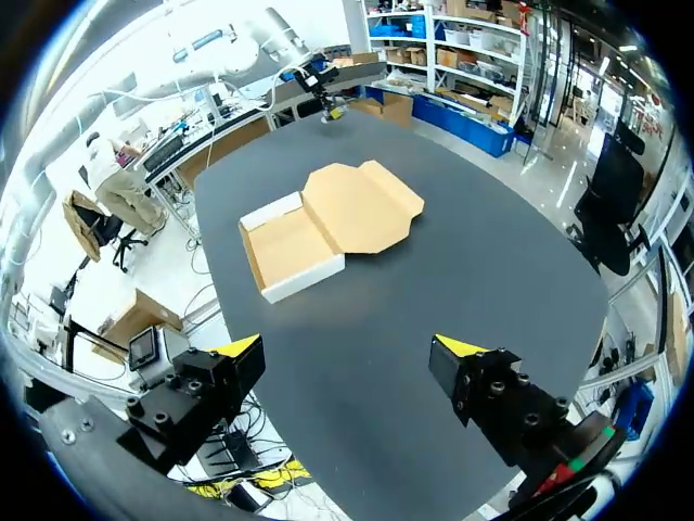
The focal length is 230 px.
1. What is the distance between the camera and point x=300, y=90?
156.6 centimeters
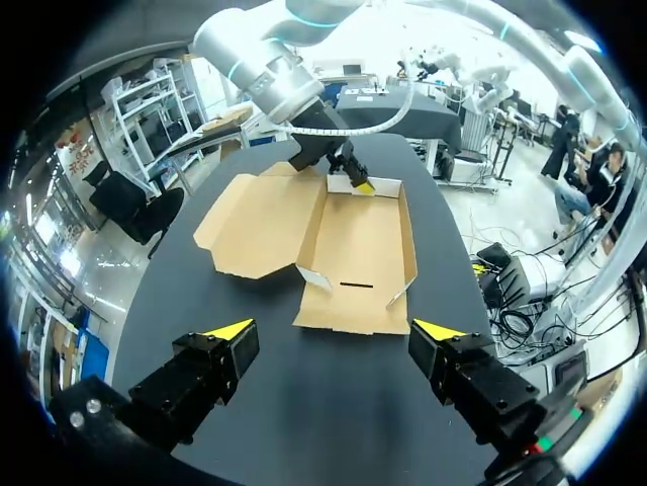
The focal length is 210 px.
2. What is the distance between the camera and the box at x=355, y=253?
32.8 centimeters
